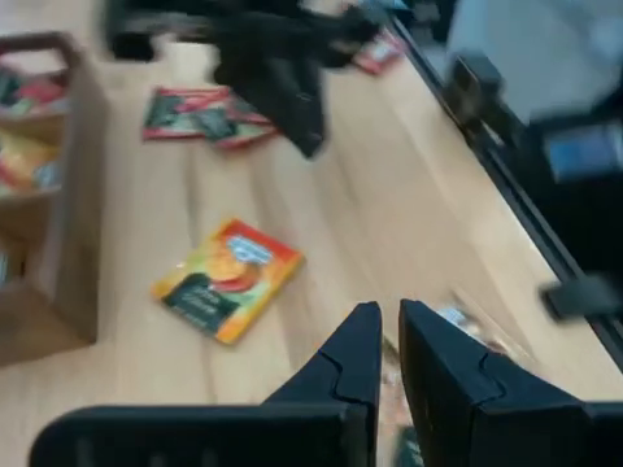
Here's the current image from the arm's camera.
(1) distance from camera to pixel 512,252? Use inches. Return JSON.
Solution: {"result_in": 11.0}
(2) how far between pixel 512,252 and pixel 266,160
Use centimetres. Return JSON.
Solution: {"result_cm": 19.6}
